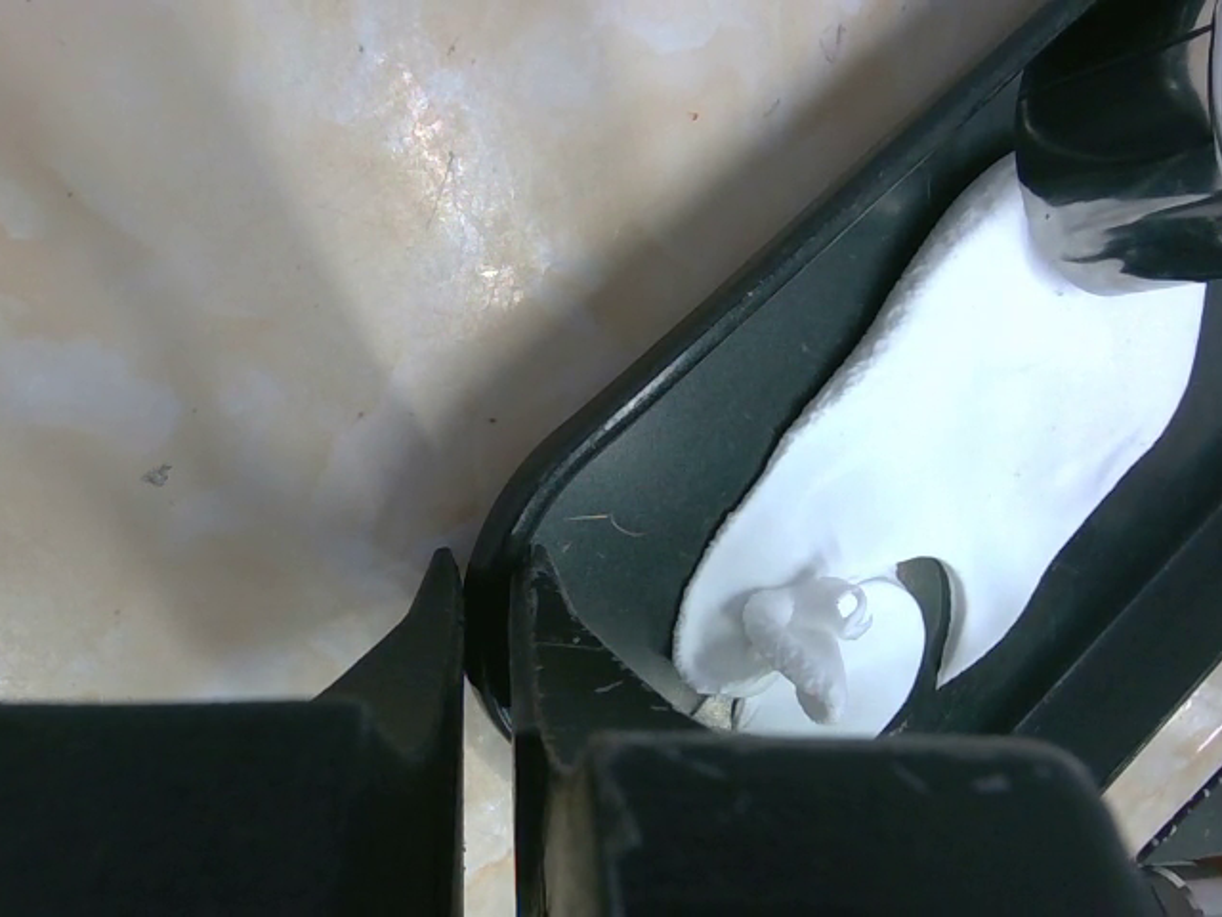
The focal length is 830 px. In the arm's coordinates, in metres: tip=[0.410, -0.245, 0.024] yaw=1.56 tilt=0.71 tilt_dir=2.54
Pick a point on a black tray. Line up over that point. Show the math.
Black tray: pixel (1171, 572)
Spot straight below the gripper: (496, 565)
Offset right in the picture ≈ 0.264 m
Offset up in the picture ≈ -0.057 m
Picture right, in the arm's axes = (cos(yaw), sin(yaw)) = (cos(1.56), sin(1.56)) = (0.011, 1.000)
Picture up, in the arm's axes = (-sin(yaw), cos(yaw)) = (-1.000, 0.011)
Move = offset right × picture right + offset up × picture up = 0.264 × (0.011, 1.000) + (-0.057) × (-1.000, 0.011) = (0.060, 0.263) m
New position = tip + move = (0.410, -0.245) + (0.060, 0.263) = (0.470, 0.018) m
Distance to move = √(0.060² + 0.263²) = 0.270 m
Lined up to begin with (within 0.02 m)? 0.270 ≥ 0.02, so no
